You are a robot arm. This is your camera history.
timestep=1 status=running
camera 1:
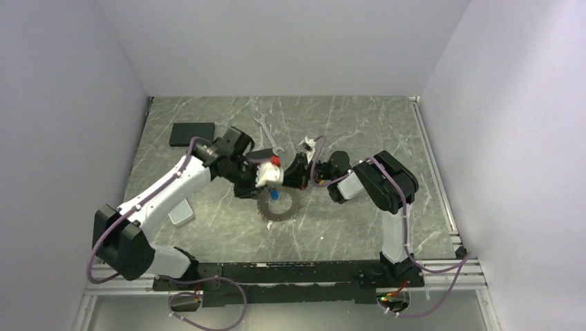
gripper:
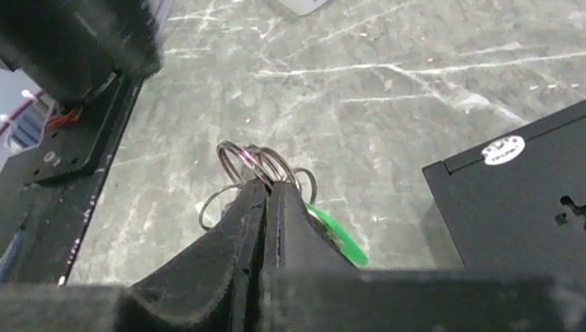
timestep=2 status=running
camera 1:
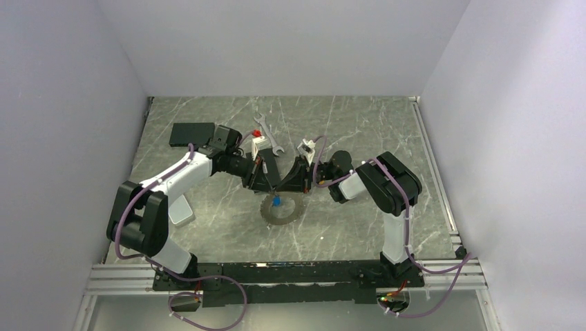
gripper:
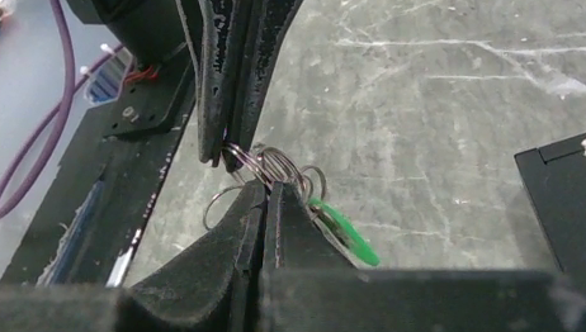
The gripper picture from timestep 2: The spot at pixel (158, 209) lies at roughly 38 centimetres from the camera.
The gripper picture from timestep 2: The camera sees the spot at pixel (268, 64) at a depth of 14 centimetres.
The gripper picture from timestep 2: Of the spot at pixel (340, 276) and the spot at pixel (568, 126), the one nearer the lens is the spot at pixel (340, 276).
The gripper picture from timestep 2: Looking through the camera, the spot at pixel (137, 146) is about 43 centimetres away.
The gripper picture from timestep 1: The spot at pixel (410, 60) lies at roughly 34 centimetres from the camera.
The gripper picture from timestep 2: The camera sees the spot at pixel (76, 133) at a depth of 48 centimetres.
